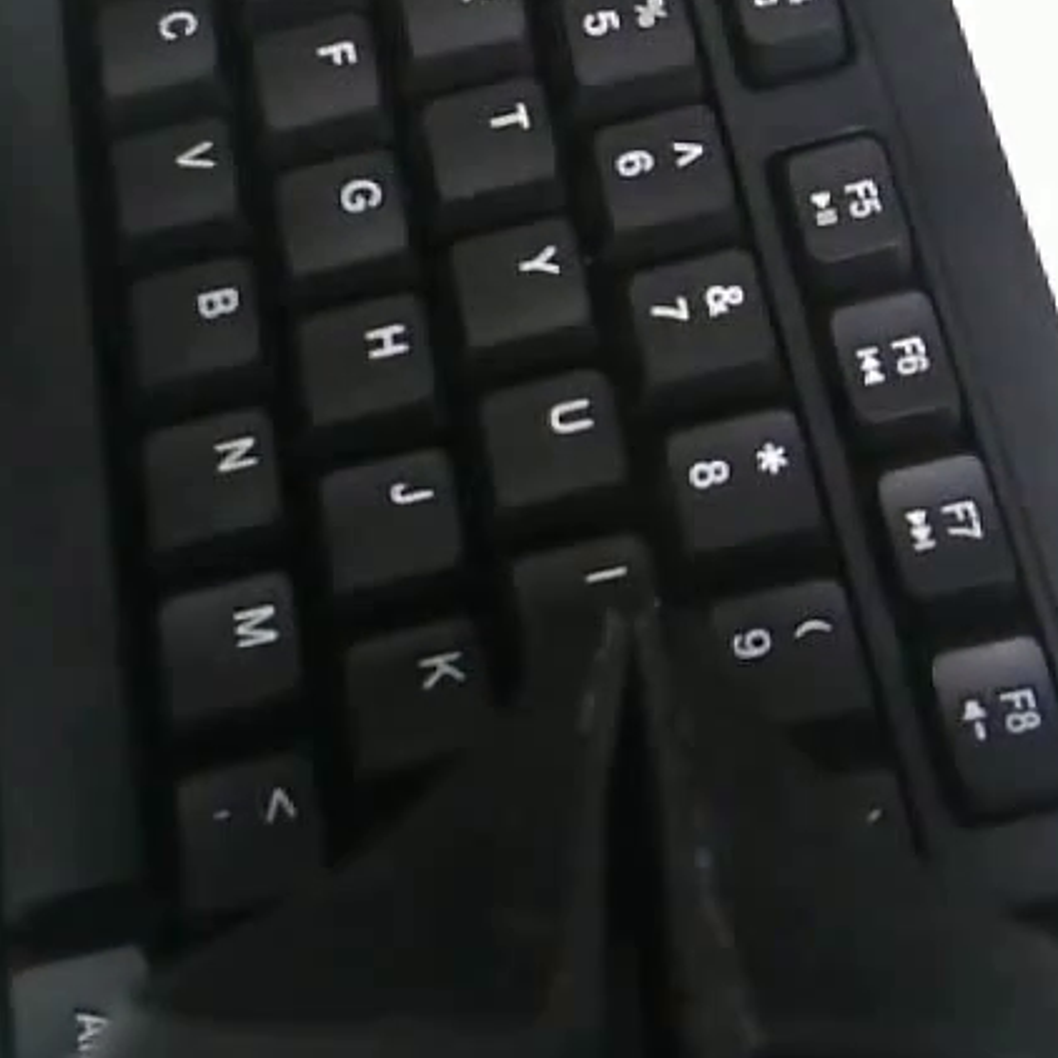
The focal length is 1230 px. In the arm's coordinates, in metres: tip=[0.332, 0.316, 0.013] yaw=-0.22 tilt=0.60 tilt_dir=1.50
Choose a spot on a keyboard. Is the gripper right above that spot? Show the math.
Keyboard: pixel (394, 264)
Going straight down, the gripper lands at: (630, 760)
Offset right in the image ≈ -0.028 m
Offset up in the image ≈ 0.052 m
Image right, in the arm's axes = (cos(yaw), sin(yaw)) = (cos(-0.22), sin(-0.22)) = (0.976, -0.218)
Image up, in the arm's axes = (-sin(yaw), cos(yaw)) = (0.218, 0.976)
Move = offset right × image right + offset up × image up = -0.028 × (0.976, -0.218) + 0.052 × (0.218, 0.976) = (-0.016, 0.057) m
New position = tip + move = (0.332, 0.316) + (-0.016, 0.057) = (0.316, 0.373) m
Distance to move = √((-0.016)² + 0.057²) = 0.059 m
Lined up (within 0.02 m)? 0.059 ≥ 0.02, so no
